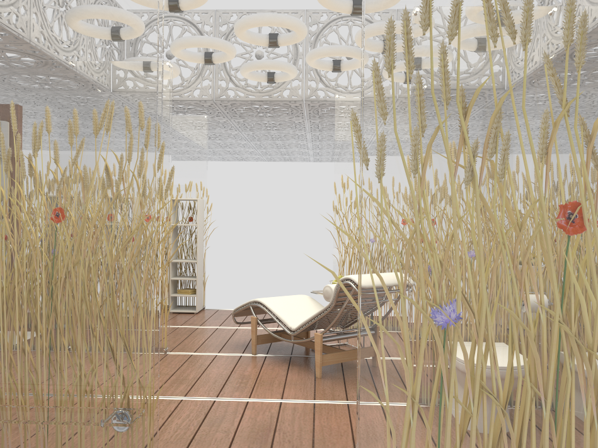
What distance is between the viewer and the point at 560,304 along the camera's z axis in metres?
1.15

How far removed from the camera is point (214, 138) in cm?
1085

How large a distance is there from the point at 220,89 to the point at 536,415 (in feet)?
22.7

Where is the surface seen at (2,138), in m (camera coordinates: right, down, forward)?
(-1.31, -0.38, 2.47)

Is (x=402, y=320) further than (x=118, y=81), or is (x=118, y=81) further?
(x=118, y=81)

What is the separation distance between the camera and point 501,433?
116cm

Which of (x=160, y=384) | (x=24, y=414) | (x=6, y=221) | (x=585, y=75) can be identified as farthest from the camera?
(x=160, y=384)

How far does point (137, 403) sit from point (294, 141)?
29.7ft

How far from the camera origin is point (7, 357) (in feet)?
8.10

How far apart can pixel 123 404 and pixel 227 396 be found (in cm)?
142

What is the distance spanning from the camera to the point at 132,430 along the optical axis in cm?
245

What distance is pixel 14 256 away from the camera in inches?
97.1

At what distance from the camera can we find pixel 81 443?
96.8 inches

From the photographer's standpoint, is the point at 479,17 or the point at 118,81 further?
the point at 118,81

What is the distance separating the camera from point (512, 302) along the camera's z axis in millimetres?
1153

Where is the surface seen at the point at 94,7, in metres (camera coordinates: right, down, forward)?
(-0.90, -0.95, 2.45)

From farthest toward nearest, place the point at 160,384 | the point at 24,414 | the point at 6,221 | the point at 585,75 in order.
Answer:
the point at 160,384 > the point at 6,221 > the point at 24,414 > the point at 585,75

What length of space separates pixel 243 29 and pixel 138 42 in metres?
2.99

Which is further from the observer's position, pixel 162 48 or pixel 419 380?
pixel 162 48

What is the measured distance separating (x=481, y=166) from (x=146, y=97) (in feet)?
5.63

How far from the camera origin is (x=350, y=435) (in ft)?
10.3

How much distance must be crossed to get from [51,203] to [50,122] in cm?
36

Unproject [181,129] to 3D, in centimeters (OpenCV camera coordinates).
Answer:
(-158, -127, 748)
